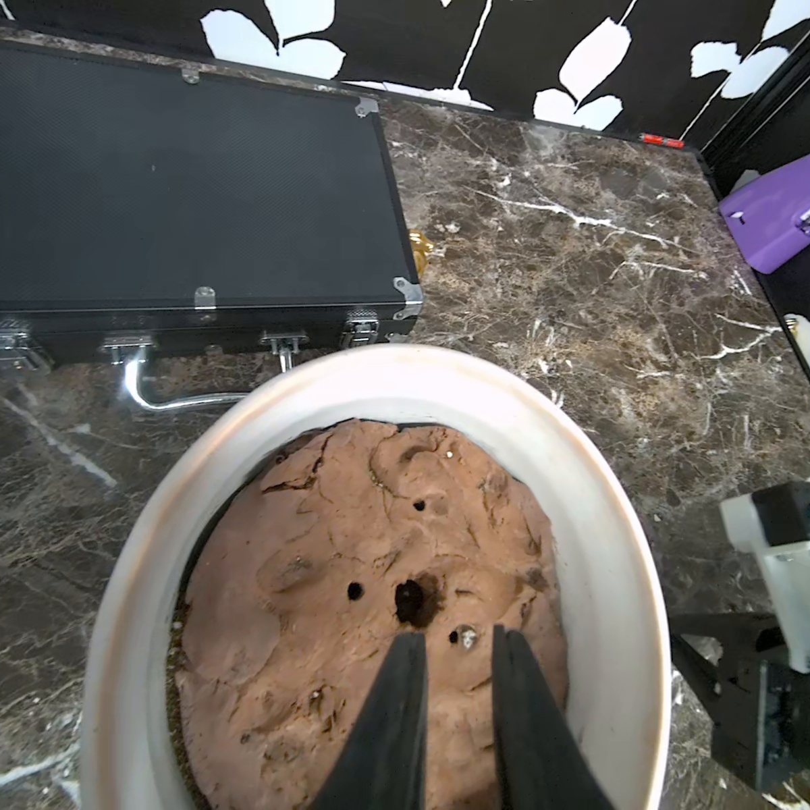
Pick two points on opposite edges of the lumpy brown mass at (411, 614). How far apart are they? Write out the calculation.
Actual span ~ 16.9 cm
Edges: (187, 616), (559, 613)
Span in the image = sqrt((559 - 187)**2 + (616 - 613)**2) = 372 px
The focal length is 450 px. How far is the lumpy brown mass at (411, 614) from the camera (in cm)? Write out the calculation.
Depth = focal length * actual span / span in the image = 450 * 16.9 / 372 = 20.4 cm
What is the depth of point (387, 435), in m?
0.235
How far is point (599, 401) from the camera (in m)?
0.449
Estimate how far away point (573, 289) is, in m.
0.495
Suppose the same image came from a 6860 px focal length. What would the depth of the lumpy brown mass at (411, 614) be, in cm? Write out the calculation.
Depth = focal length * actual span / span in the image = 6860 * 16.9 / 372 = 311.7 cm
